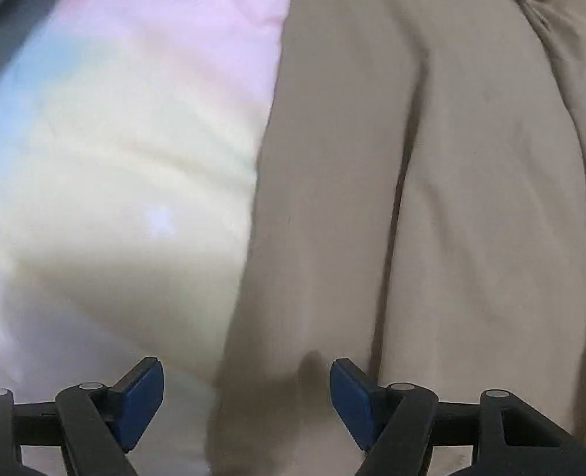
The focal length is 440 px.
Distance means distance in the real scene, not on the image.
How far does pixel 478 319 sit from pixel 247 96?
15.9cm

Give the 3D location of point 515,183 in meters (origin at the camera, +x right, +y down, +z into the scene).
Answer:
(0.136, -0.034, 0.239)

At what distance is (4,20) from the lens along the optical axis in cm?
87.5

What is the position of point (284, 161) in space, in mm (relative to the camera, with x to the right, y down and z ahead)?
(-4, -36, 202)

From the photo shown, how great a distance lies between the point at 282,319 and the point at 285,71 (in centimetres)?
12.9

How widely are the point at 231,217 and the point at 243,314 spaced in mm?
42

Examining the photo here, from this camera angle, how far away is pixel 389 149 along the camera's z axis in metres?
0.221

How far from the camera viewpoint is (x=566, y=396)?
8.12 inches

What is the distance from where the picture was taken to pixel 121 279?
0.165m

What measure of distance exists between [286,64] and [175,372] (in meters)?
0.164

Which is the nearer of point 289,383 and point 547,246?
point 289,383

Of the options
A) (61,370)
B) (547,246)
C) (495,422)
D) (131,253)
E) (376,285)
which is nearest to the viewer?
(495,422)

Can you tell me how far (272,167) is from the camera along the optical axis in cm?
19.9

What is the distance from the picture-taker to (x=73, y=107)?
0.184 meters

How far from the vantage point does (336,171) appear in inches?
8.18

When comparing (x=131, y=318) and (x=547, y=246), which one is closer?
(x=131, y=318)

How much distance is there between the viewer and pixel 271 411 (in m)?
0.164

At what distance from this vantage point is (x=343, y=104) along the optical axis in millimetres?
223

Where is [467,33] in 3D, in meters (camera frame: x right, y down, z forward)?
(0.132, -0.151, 0.278)

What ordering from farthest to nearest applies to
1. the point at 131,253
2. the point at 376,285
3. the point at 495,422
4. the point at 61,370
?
the point at 376,285, the point at 131,253, the point at 61,370, the point at 495,422

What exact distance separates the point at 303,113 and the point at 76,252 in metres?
0.127

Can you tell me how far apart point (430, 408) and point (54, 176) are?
17.2 centimetres
